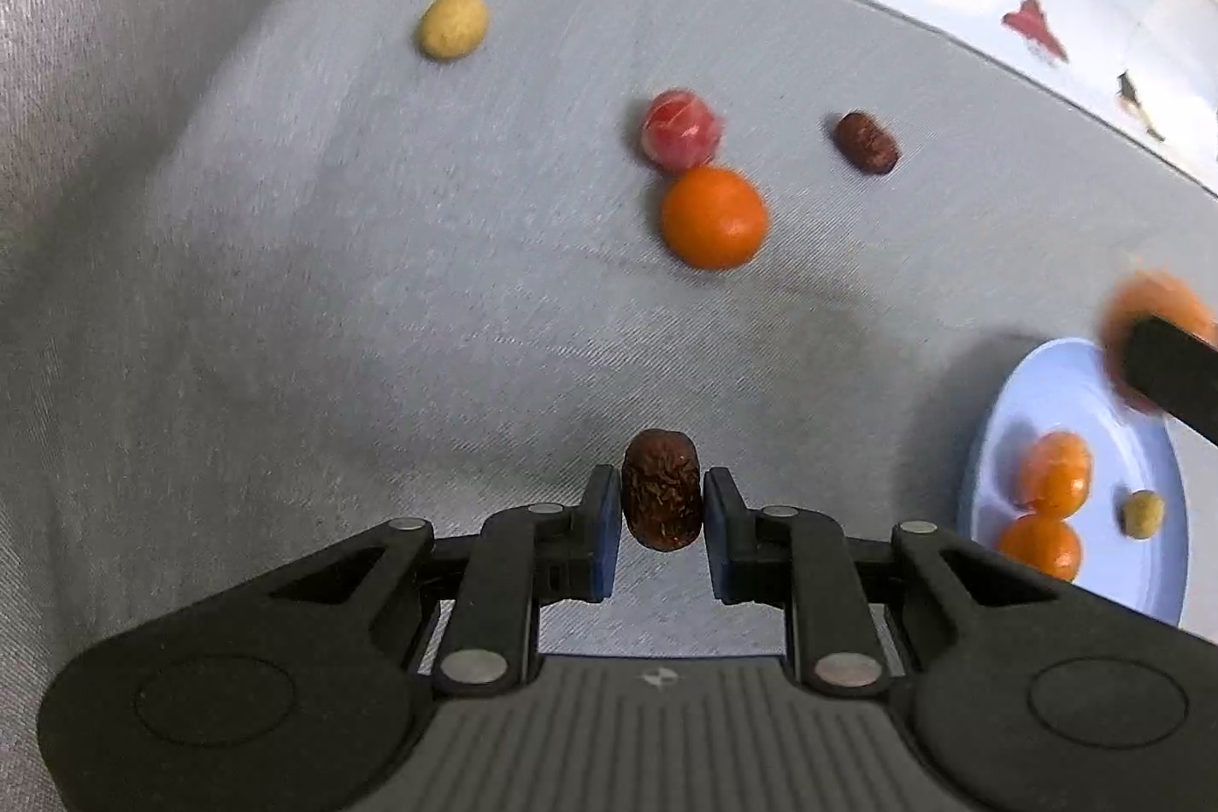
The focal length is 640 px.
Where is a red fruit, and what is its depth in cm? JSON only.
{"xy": [681, 133], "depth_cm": 22.5}
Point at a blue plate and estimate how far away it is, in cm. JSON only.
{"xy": [1056, 388], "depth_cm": 27.1}
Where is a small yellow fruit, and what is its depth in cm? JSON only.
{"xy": [453, 25], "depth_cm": 21.4}
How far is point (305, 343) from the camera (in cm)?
17.9
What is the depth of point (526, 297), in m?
0.209
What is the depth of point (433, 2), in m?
0.236
